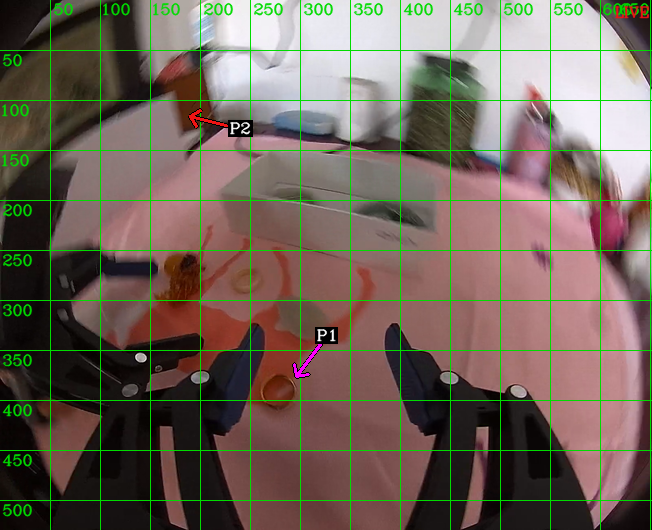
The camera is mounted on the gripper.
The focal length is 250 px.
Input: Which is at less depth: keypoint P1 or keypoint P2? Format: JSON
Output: {"answer": "keypoint P1"}
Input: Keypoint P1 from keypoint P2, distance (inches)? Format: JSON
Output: {"answer_in": 86.9}
